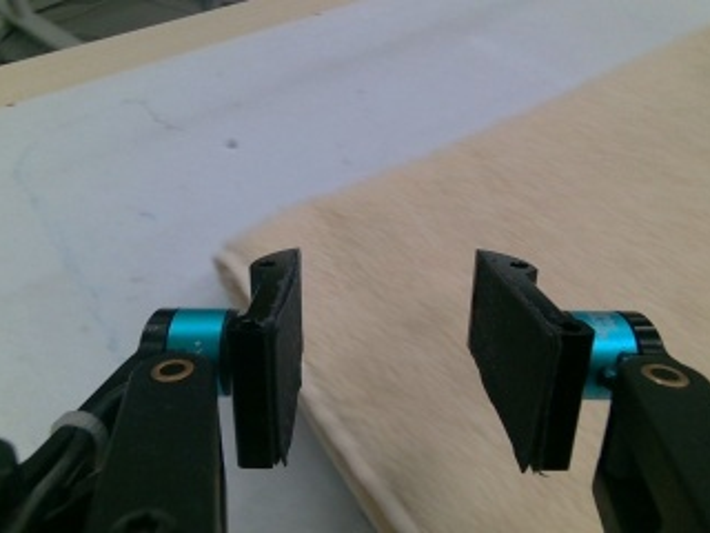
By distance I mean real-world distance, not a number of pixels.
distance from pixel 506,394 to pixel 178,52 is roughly 28.9 centimetres
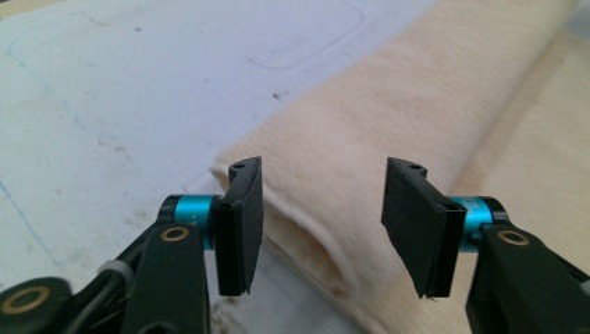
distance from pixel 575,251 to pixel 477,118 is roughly 9.3 centimetres
